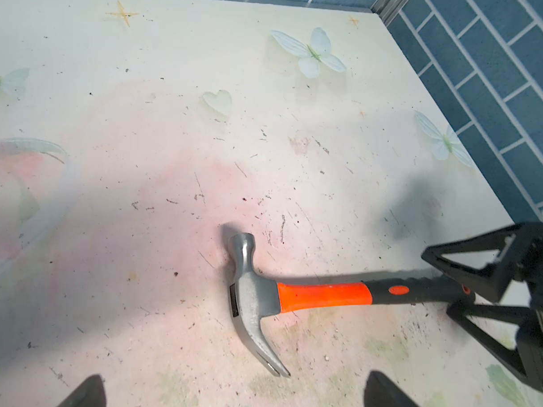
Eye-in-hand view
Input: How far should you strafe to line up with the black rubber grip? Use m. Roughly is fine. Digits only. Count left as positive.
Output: -0.14
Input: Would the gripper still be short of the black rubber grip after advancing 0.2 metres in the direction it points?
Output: no
